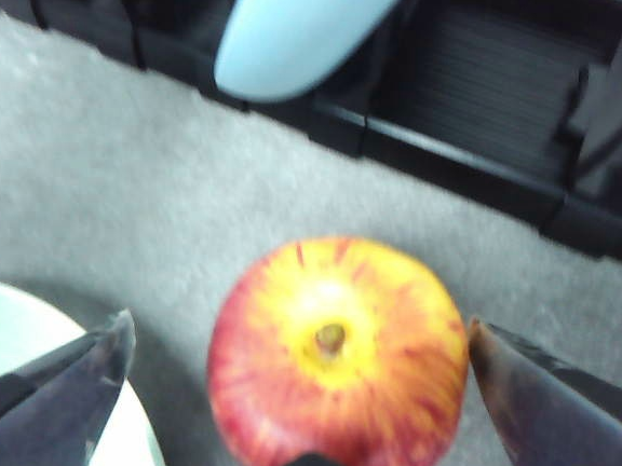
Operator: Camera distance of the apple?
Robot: It's 4.4in away.
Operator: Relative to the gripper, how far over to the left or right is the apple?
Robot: It comes to 0.3in right.
